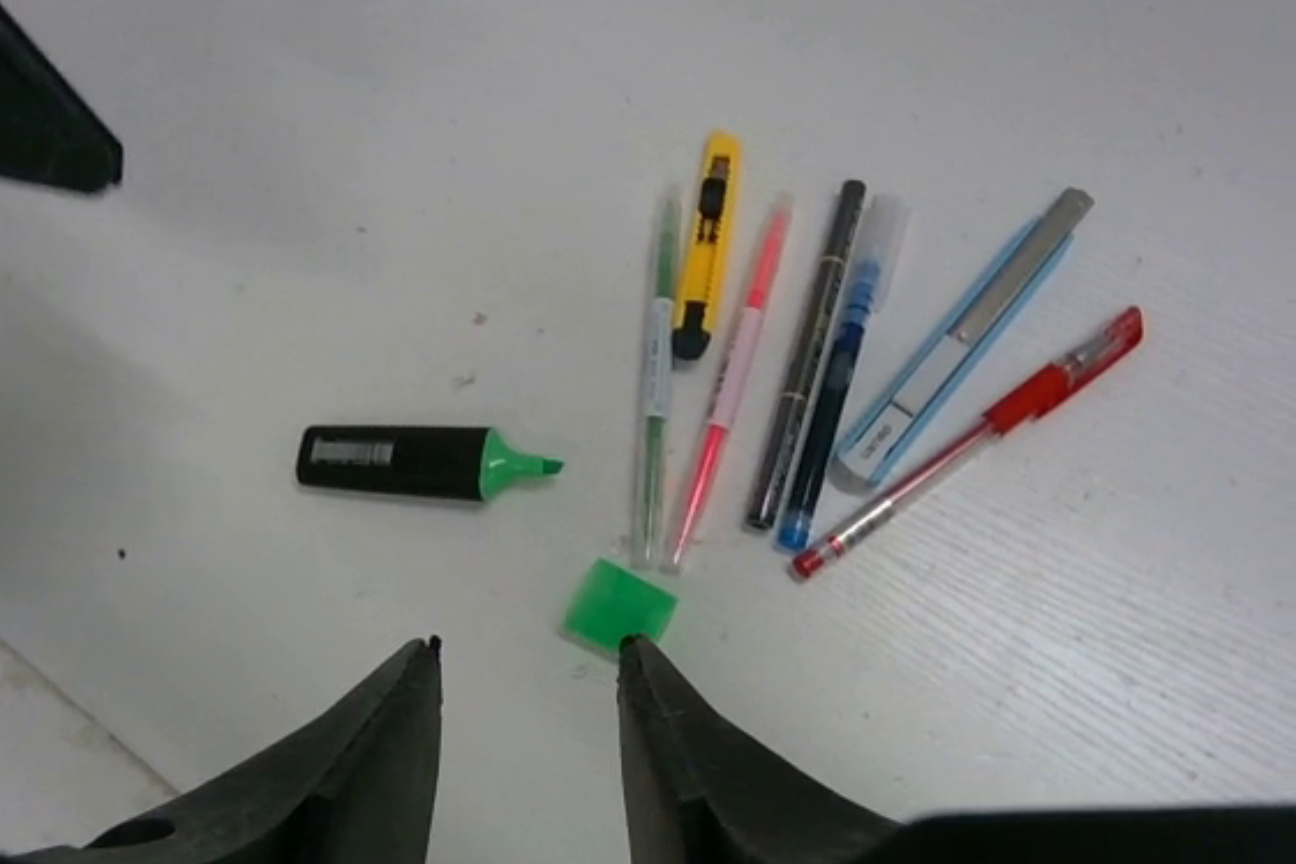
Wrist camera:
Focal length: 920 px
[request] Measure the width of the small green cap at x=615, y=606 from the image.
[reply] around 0.032 m
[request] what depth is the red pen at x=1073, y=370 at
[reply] around 0.309 m
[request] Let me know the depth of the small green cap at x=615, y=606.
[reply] around 0.303 m
